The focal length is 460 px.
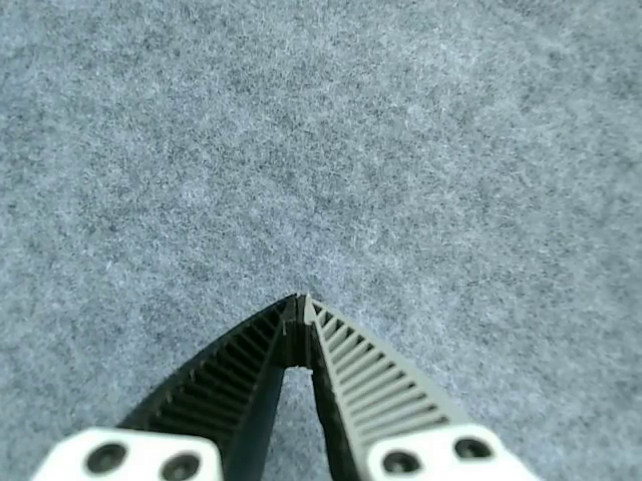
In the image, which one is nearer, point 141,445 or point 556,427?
point 141,445

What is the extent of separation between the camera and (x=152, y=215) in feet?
0.445

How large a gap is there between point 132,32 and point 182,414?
4.68 inches

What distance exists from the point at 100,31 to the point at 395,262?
0.117m

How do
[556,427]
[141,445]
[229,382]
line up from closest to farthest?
[141,445], [229,382], [556,427]

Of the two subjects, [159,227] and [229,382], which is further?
[159,227]

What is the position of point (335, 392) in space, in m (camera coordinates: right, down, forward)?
(0.004, 0.030, 0.088)

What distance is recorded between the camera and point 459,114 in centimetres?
13.8

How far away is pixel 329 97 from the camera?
0.457ft

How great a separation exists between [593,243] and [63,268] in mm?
154

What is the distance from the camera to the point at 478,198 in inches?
5.30

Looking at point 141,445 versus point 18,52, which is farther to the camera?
point 18,52

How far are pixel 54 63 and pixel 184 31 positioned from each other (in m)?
0.042

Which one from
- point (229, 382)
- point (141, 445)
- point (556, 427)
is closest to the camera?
point (141, 445)

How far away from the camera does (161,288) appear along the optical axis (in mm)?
132

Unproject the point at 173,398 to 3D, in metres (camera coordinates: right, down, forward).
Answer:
(-0.026, 0.031, 0.086)

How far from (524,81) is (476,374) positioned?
0.088m

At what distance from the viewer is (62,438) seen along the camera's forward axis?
0.416 ft

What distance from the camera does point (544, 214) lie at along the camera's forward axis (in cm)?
13.4

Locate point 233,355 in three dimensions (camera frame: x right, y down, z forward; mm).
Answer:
(-18, 26, 100)

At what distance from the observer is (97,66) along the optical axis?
5.65 inches

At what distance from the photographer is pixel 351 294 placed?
0.132 metres
